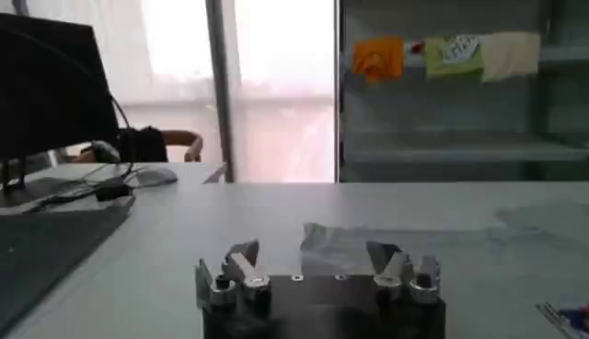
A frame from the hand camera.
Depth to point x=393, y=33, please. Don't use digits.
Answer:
one thousand four hundred seventy-one millimetres
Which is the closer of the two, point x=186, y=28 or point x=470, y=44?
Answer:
point x=470, y=44
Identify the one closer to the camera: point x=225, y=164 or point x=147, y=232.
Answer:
point x=147, y=232
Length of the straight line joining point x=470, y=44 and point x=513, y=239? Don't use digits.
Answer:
eight hundred eighty-eight millimetres
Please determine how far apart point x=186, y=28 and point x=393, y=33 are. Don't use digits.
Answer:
one thousand one hundred eighty-eight millimetres
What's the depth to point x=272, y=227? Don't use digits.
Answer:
five hundred twenty-eight millimetres
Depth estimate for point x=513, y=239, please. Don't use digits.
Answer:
four hundred fifty-three millimetres
